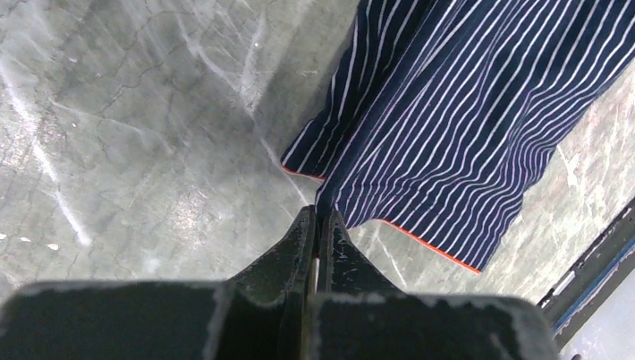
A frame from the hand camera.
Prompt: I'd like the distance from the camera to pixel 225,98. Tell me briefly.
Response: It's 5.9 in away.

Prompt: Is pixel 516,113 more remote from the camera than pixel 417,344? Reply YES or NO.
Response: YES

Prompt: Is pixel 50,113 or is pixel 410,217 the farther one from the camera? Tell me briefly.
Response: The more distant is pixel 410,217.

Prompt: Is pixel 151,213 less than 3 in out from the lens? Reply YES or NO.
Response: NO

